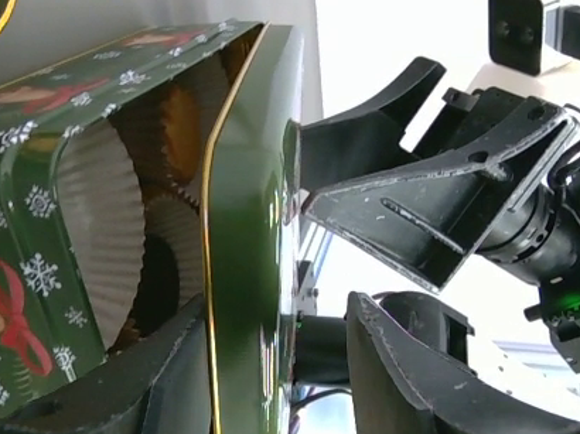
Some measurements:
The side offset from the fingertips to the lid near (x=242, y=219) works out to 0.8 centimeters left.
